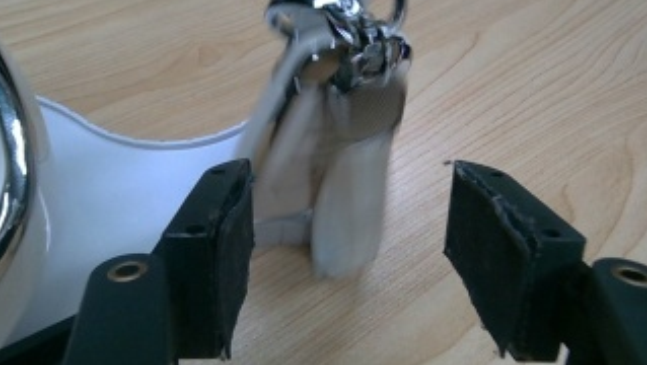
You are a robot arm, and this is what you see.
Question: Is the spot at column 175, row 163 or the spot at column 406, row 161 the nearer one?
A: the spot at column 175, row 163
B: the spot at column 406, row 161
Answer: A

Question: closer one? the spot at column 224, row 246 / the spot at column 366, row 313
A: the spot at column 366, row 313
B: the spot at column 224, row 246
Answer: B

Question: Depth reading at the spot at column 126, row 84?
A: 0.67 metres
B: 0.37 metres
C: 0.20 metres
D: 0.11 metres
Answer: C

